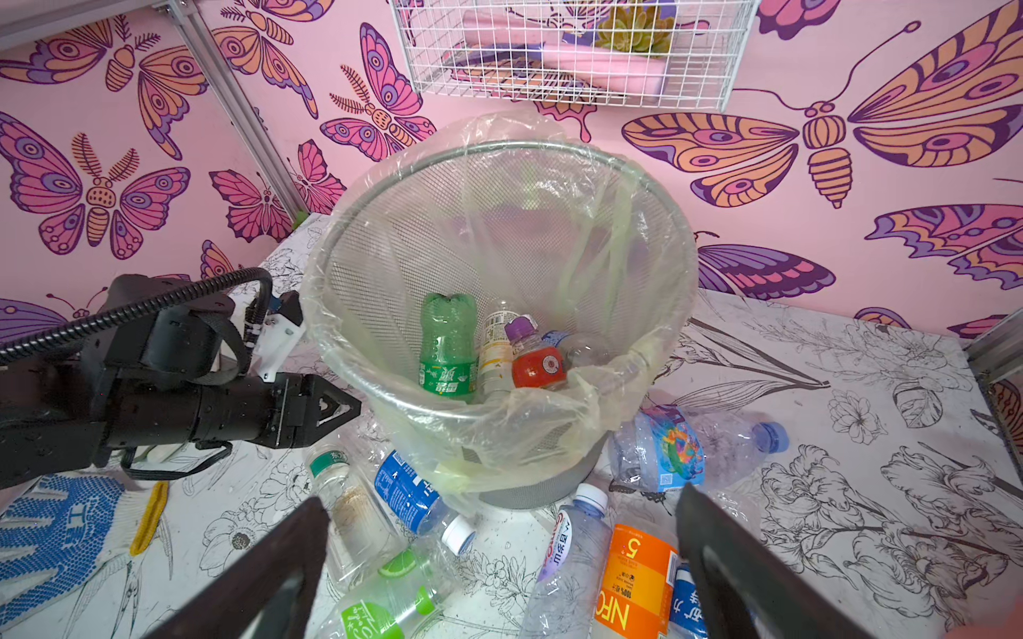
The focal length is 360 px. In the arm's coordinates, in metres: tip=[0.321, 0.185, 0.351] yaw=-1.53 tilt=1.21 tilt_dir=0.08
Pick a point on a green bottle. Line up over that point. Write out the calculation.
Green bottle: at (445, 313)
Going straight down, the gripper lands at: (546, 629)
Gap right in the image ≈ -0.081 m
Gap up in the image ≈ 0.224 m
Image right, in the arm's axes = (cos(yaw), sin(yaw)) = (cos(-1.53), sin(-1.53)) = (0.041, -0.999)
Image up, in the arm's axes = (-sin(yaw), cos(yaw)) = (0.999, 0.041)
Move = gap right * image right + gap up * image up = -0.081 * (0.041, -0.999) + 0.224 * (0.999, 0.041) = (0.220, 0.090) m
Goal = tip + move = (0.321, 0.185) + (0.220, 0.090) = (0.541, 0.275) m
Length of the move = sqrt(0.220^2 + 0.090^2) = 0.238 m
Lined up before the move (within 0.02 m)? 0.238 >= 0.02, so no
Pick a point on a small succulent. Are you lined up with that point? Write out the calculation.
Small succulent: at (634, 30)
Going straight down, the gripper lands at: (546, 629)
Gap right in the image ≈ 0.105 m
Gap up in the image ≈ 0.318 m
Image right, in the arm's axes = (cos(yaw), sin(yaw)) = (cos(-1.53), sin(-1.53)) = (0.041, -0.999)
Image up, in the arm's axes = (-sin(yaw), cos(yaw)) = (0.999, 0.041)
Move = gap right * image right + gap up * image up = 0.105 * (0.041, -0.999) + 0.318 * (0.999, 0.041) = (0.322, -0.092) m
Goal = tip + move = (0.321, 0.185) + (0.322, -0.092) = (0.643, 0.093) m
Length of the move = sqrt(0.322^2 + (-0.092)^2) = 0.335 m
Lined up (within 0.02 m)? 0.335 >= 0.02, so no
